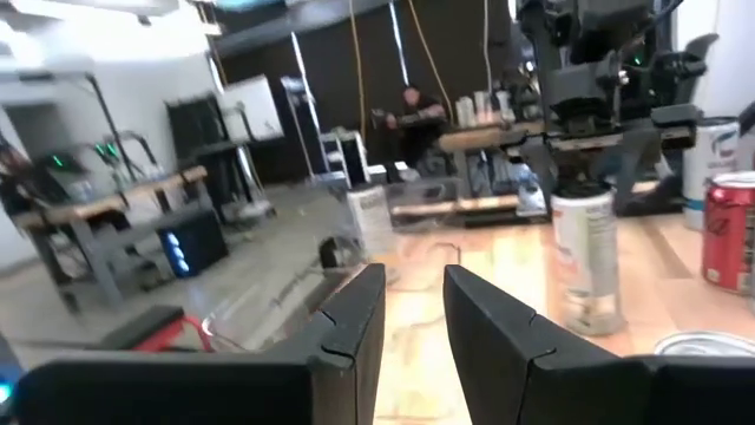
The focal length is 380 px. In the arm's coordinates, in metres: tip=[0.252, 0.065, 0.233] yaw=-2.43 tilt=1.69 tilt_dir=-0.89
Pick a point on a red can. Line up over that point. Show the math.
Red can: pixel (729, 198)
Spot straight below the gripper: below the image
Gap right in the image ≈ 0.333 m
Gap up in the image ≈ 0.278 m
Image right, in the arm's axes = (cos(yaw), sin(yaw)) = (cos(-2.43), sin(-2.43)) = (-0.757, -0.653)
Image up, in the arm's axes = (-sin(yaw), cos(yaw)) = (0.653, -0.757)
Move = gap right × image right + gap up × image up = 0.333 × (-0.757, -0.653) + 0.278 × (0.653, -0.757) = (-0.071, -0.428) m
Target = tip + move = (0.252, 0.065) + (-0.071, -0.428) = (0.181, -0.363) m
Distance to move = √((-0.071)² + (-0.428)²) = 0.434 m
Already lined up (within 0.02 m)? 0.434 ≥ 0.02, so no
